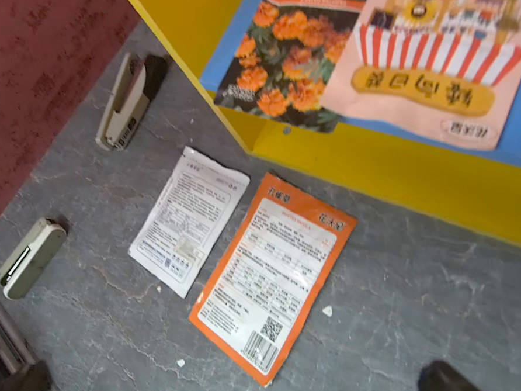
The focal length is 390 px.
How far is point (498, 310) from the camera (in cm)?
31.1
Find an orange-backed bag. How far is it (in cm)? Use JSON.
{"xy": [275, 275], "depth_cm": 39.7}
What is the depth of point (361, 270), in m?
0.367
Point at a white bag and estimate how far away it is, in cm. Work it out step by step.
Position in the image: (190, 220)
Opposite edges: (156, 276), (217, 163)
Span in the image = √((217 − 156)² + (276 − 163)²) = 128 px
True span ≈ 14.5 cm
Distance = focal length × true span / span in the image = 390 × 14.5 / 128 = 44.2 cm
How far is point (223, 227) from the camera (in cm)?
44.8
